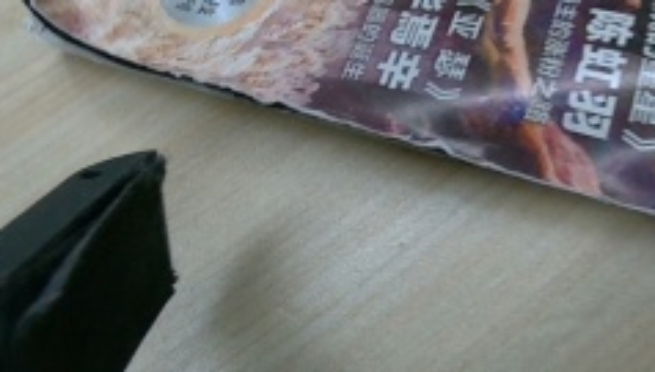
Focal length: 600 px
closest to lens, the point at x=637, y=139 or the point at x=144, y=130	the point at x=637, y=139
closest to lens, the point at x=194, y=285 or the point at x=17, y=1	the point at x=194, y=285
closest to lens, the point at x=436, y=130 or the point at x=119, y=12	the point at x=436, y=130
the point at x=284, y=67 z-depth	11.9 centimetres
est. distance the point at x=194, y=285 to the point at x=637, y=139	8.3 centimetres
